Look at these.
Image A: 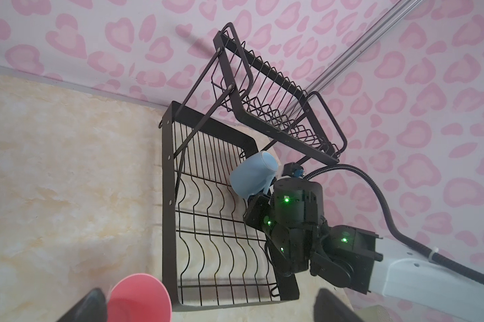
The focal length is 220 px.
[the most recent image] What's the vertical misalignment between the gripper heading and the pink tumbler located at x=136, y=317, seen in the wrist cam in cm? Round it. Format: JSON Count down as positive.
{"down_cm": 22}
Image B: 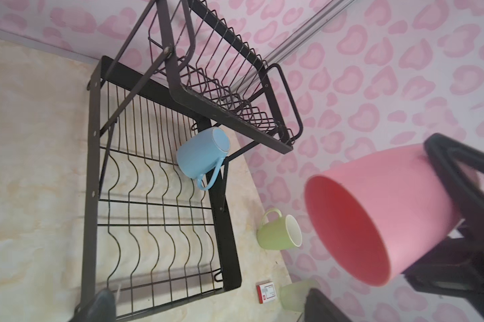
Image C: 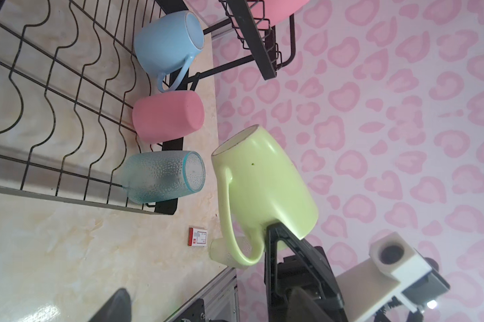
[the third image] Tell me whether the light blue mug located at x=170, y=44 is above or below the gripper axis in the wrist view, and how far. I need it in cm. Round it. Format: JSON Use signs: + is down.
{"down_cm": -10}
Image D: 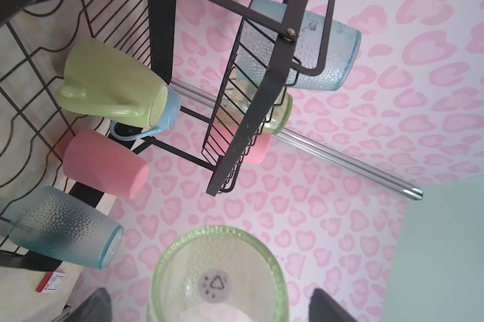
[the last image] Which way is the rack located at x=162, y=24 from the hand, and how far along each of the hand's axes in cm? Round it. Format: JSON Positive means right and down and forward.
{"right_cm": -8, "down_cm": -13, "forward_cm": 42}
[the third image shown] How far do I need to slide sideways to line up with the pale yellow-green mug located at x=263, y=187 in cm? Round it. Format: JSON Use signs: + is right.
{"right_cm": 5}
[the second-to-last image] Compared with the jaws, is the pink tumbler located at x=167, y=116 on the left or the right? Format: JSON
{"estimate": "left"}
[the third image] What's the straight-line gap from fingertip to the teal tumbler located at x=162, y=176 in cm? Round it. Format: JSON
{"estimate_cm": 24}
